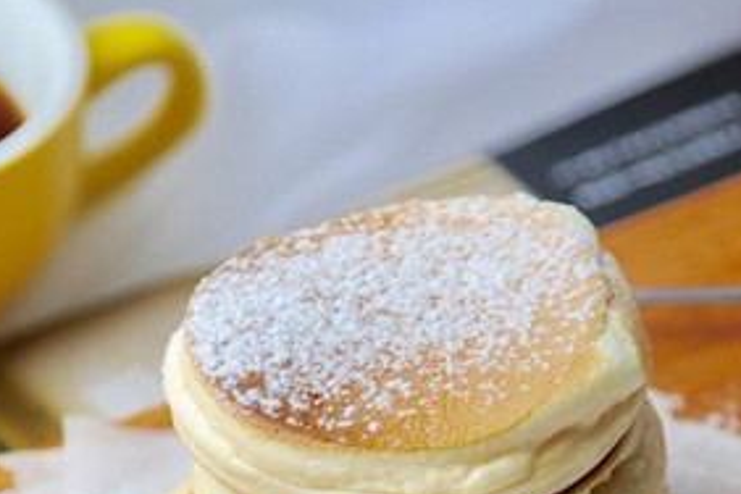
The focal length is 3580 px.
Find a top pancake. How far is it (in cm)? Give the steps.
Pixel: (408, 363)
Endpoints: (166, 390), (639, 332)
Size in the image = sqrt((639 - 166)**2 + (390 - 332)**2) = 477 px
Actual size ~ 7.2 cm
Distance from the camera = focal length * actual size / size in the image = 3580 * 7.2 / 477 = 54.0 cm
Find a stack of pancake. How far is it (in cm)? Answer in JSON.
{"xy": [419, 474], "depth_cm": 53.0}
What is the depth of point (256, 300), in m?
0.560
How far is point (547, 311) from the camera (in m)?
0.549
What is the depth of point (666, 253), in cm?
68.1
